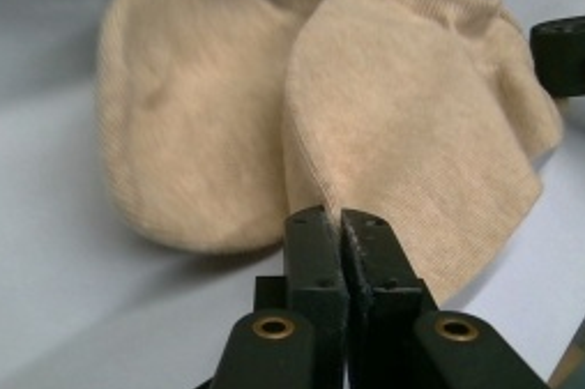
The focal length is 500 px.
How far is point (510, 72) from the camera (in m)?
0.169
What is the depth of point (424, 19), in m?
0.159
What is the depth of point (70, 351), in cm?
9.2
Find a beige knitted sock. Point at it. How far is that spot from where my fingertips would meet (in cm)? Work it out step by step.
Where the fingertips would meet: at (327, 252), depth: about 11.2 cm
Beige knitted sock: at (420, 113), depth: about 13.0 cm
Ahead = object depth - fingertip depth = 13.0 - 11.2 = 1.8 cm
Right of the fingertips: about 2.6 cm
Down from the fingertips: about -3.6 cm
Total distance = sqrt(ahead^2 + right^2 + down^2) = sqrt(1.8^2 + 2.6^2 + (-3.6)^2) = 4.8 cm
